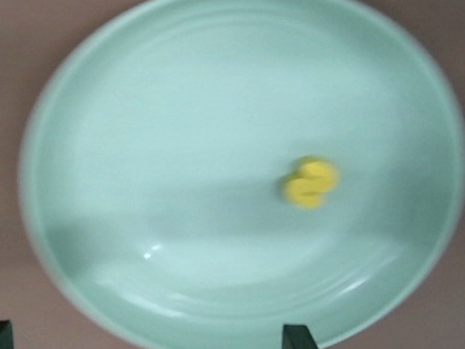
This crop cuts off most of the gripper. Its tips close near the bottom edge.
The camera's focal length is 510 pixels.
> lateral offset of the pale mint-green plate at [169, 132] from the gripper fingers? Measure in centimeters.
0.4cm right
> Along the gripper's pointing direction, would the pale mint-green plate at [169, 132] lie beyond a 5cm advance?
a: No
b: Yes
b
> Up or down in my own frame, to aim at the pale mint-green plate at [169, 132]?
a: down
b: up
b
